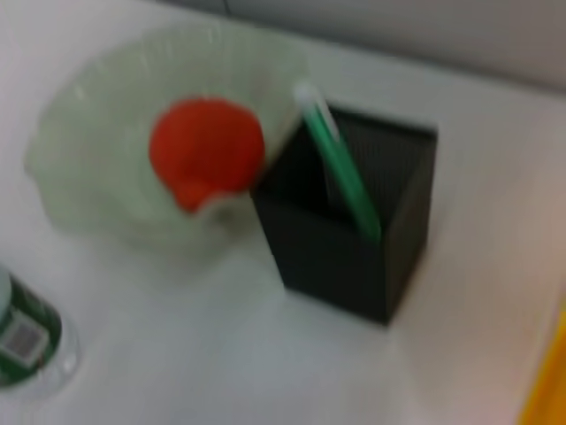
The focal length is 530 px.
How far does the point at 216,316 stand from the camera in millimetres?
343

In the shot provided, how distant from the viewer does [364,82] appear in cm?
45.2

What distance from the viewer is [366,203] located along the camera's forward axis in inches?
11.65

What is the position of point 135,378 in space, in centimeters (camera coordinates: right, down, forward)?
(-9.3, 10.0, 32.7)

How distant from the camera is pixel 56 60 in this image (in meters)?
0.557

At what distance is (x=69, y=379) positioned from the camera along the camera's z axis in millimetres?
333

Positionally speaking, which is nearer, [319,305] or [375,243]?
[375,243]

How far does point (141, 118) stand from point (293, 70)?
0.134 metres

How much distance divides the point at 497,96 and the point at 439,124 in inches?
2.03

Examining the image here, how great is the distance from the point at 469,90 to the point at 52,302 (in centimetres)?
34.7

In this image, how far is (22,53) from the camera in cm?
57.8

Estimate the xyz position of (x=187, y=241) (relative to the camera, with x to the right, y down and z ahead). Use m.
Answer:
(-0.073, 0.020, 0.385)

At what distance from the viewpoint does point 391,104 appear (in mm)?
431

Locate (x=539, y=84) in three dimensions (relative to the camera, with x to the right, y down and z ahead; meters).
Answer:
(0.191, -0.099, 0.414)

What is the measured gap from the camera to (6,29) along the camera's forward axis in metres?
0.615

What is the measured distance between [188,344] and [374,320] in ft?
0.380

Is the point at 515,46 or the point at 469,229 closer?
the point at 469,229

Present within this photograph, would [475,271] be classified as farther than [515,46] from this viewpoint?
No

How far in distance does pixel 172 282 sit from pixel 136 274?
29 millimetres

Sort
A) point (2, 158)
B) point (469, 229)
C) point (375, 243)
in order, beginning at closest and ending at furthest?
point (375, 243)
point (469, 229)
point (2, 158)

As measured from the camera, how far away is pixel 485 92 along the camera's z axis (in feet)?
1.381

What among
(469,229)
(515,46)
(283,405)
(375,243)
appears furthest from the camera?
(515,46)

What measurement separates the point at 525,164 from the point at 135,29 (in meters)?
0.410
